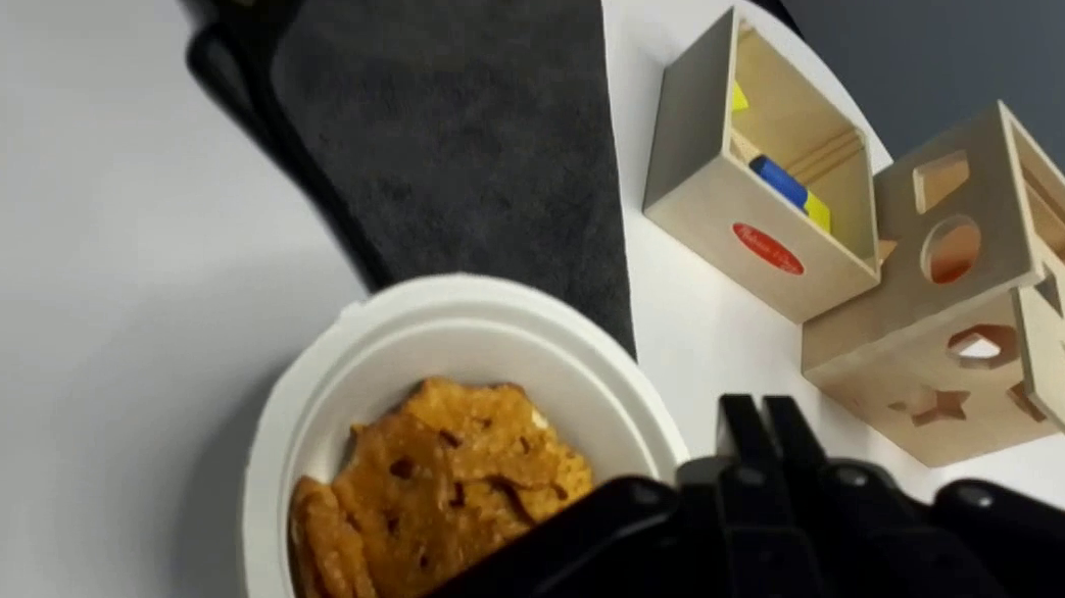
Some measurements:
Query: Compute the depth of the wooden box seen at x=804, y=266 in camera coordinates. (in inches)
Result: 16.8 in.
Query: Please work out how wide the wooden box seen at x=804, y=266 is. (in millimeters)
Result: 176 mm.
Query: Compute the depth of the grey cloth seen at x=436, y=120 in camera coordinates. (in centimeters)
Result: 32.3 cm.
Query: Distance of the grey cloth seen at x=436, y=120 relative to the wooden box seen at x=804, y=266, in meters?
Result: 0.217 m.
